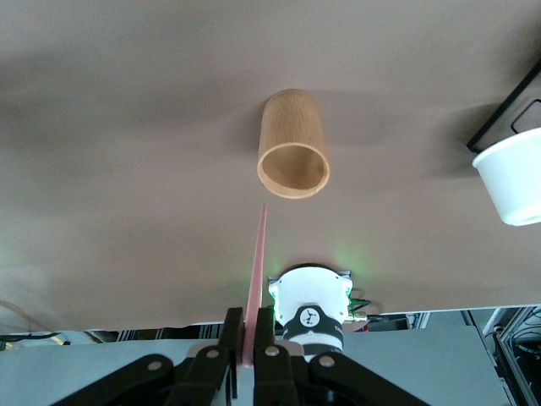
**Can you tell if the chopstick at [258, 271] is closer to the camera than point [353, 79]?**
Yes.

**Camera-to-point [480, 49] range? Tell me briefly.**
About 15.2 inches from the camera.

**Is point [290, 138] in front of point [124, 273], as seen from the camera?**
Yes.

